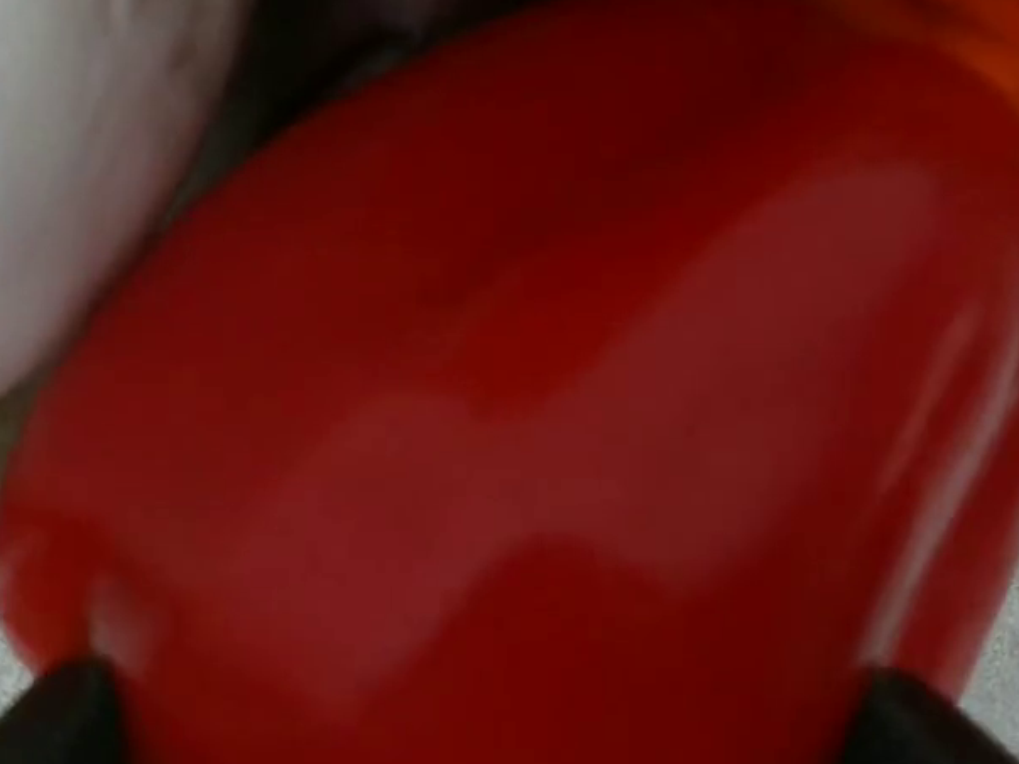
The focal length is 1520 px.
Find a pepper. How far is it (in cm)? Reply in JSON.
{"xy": [541, 436], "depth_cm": 10.0}
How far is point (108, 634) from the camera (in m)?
0.108
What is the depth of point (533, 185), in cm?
11.1
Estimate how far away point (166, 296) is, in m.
0.116
